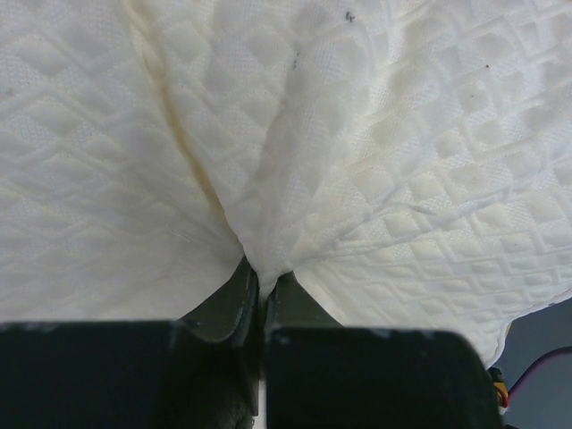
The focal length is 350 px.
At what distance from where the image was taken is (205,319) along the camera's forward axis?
7.8 centimetres

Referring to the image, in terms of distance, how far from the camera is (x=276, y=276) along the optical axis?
11.0cm

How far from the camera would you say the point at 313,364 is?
0.102 ft

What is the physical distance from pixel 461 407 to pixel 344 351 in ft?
0.034

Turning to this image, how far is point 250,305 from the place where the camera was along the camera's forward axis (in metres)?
0.089

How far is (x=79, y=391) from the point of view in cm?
3.0

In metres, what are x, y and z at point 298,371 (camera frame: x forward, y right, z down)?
(0.031, 0.001, 0.014)

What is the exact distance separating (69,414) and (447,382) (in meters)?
0.032

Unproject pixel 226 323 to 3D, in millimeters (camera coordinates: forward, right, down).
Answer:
(75, -12, 22)

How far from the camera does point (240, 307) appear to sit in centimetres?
8.6

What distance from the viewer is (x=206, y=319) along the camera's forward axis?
7.8 cm

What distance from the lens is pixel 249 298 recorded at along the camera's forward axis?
0.092 meters

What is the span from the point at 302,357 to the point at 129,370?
0.050ft

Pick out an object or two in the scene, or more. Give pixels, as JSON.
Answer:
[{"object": "pillow", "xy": [357, 134]}]
